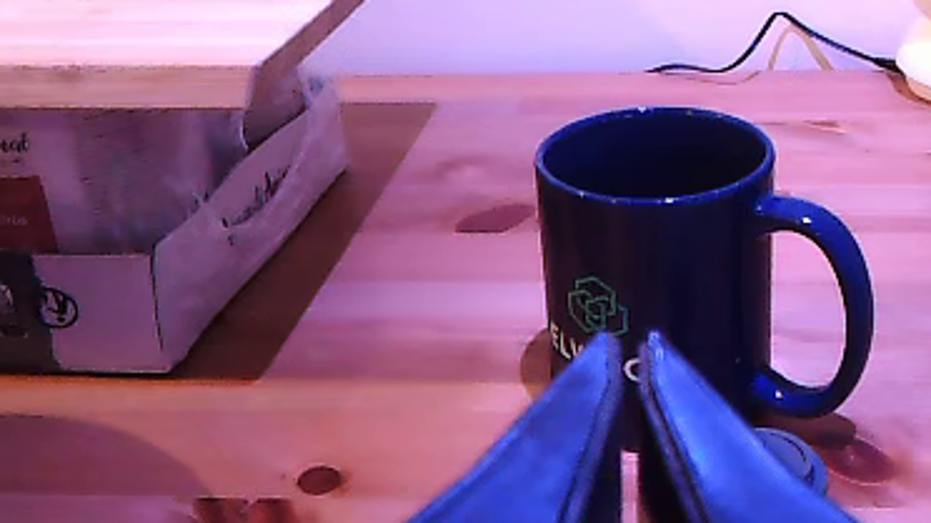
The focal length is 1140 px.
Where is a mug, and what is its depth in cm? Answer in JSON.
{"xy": [661, 211], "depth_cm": 35.8}
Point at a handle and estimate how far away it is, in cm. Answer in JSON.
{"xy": [797, 213], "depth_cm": 37.4}
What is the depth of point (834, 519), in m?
0.09
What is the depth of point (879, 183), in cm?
60.2
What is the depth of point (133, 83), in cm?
38.4
